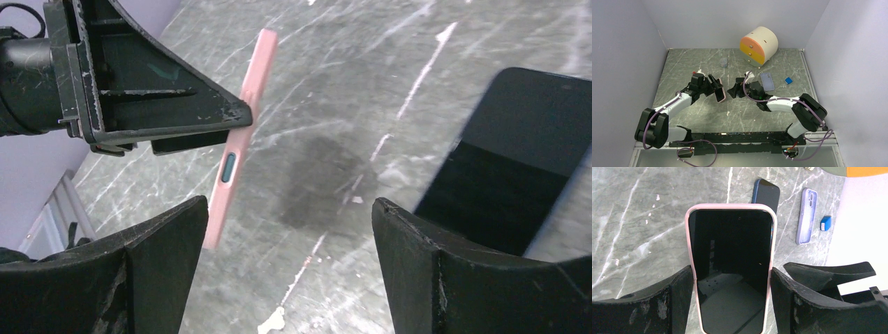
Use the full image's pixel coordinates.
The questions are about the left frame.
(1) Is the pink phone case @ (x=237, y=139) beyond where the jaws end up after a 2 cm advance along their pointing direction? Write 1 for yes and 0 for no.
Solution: 1
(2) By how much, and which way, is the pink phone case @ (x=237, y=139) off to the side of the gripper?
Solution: left 3.3 cm
